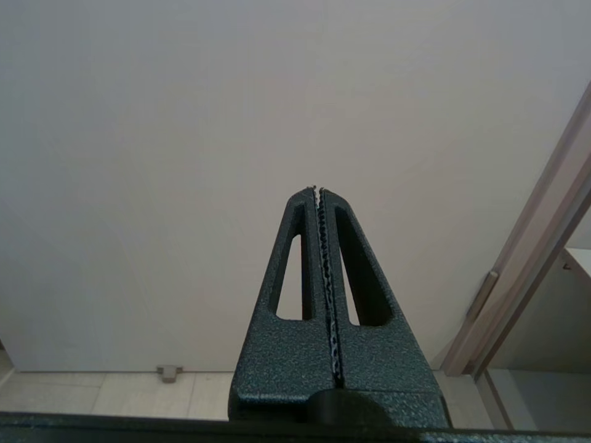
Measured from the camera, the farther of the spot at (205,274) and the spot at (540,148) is the spot at (205,274).
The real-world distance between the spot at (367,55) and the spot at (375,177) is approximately 17.3 cm.
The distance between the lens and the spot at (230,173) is 56.6 cm.
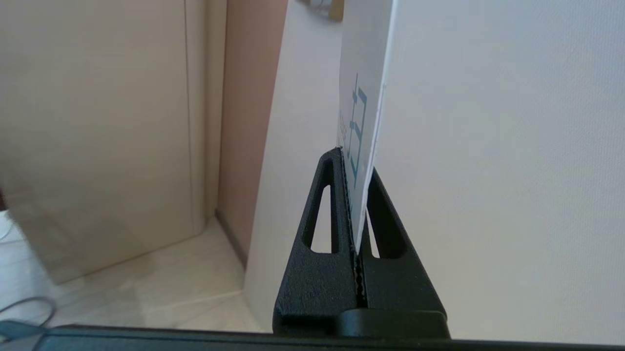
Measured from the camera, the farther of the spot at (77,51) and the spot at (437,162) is the spot at (77,51).
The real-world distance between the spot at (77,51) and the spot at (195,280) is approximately 68.3 cm.
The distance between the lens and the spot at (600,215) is 20.7 cm.
